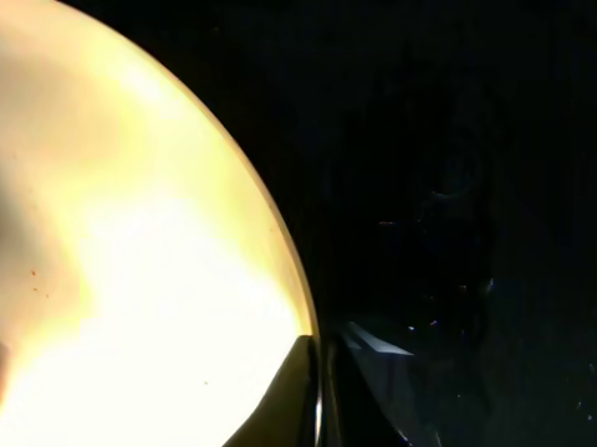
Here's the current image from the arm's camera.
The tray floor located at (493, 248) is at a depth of 0.099 meters.
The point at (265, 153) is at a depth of 0.105 meters.
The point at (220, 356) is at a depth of 0.116 meters.
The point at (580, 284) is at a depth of 0.096 meters.
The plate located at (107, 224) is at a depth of 0.116 meters.
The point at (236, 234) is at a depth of 0.107 meters.
